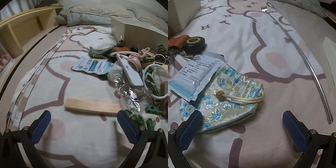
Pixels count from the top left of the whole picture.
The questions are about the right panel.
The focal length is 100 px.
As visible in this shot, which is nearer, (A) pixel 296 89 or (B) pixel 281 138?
(B) pixel 281 138

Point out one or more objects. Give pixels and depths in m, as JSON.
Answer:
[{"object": "white-and-blue sealed packet", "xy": [195, 76], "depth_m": 0.131}, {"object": "long metal telescopic back scratcher", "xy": [303, 58], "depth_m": 0.194}]

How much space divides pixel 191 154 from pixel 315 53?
0.39 m

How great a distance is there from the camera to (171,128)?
8.6cm

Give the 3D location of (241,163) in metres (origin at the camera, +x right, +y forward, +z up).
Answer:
(-0.009, 0.086, -0.096)

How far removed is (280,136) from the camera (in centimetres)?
11.0

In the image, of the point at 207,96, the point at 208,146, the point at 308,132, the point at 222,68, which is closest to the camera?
the point at 308,132

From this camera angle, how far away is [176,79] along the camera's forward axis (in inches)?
4.58

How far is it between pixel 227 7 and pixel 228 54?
1.021 feet

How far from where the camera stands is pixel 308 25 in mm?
380

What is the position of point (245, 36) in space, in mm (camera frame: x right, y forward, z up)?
(-13, 206, 113)

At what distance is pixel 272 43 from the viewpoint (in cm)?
20.5

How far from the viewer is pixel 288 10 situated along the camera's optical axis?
44.4 centimetres

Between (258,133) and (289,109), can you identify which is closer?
(258,133)

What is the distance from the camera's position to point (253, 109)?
0.366 feet

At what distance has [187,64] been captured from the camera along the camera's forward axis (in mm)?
139

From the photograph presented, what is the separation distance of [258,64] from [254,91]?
2.49 inches

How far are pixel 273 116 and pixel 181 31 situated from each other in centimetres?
31.5
